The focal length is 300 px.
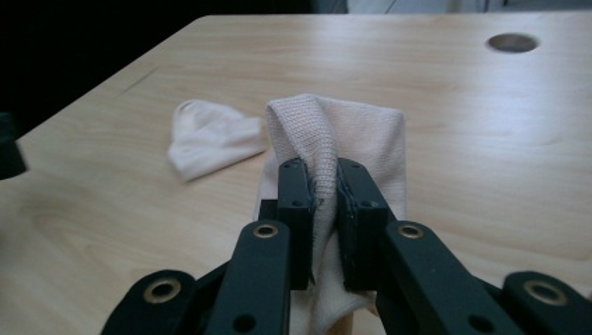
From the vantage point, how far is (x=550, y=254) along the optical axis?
180 millimetres

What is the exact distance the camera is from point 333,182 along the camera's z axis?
0.331 ft

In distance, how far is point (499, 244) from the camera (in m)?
0.19

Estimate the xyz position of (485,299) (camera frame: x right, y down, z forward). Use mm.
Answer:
(32, 22, 51)

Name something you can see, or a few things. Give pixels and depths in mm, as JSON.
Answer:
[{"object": "pale sock", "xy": [349, 131], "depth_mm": 133}]

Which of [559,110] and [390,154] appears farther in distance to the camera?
[559,110]

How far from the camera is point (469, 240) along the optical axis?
0.642 ft

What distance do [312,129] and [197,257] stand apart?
6.20 inches

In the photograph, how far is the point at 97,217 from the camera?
274 millimetres

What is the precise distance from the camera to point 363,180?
9.1 centimetres

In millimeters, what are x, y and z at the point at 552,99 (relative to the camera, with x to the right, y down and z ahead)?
(230, -60, 270)

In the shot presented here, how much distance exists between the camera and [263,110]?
0.34 m

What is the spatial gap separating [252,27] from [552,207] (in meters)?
0.49

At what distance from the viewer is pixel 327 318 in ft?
0.28

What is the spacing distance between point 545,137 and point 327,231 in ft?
0.81

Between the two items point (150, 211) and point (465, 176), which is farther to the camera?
point (150, 211)

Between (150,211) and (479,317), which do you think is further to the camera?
(150,211)

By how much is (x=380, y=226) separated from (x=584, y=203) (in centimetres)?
20.7
